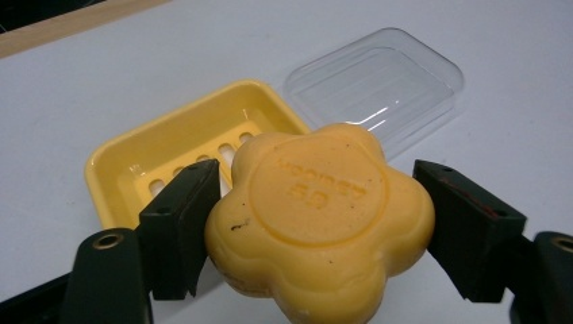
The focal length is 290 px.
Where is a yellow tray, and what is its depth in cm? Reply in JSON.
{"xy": [203, 131], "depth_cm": 21.0}
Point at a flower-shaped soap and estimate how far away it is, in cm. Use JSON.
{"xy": [319, 227], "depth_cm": 6.3}
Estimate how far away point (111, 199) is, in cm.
16.9
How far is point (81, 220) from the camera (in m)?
0.19
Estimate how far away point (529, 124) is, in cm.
22.7
